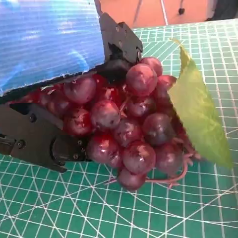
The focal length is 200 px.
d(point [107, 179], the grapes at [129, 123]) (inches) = 2
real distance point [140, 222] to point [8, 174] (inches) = 4
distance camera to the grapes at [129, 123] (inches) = 4
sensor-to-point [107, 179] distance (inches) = 5
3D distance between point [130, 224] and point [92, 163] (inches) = 2
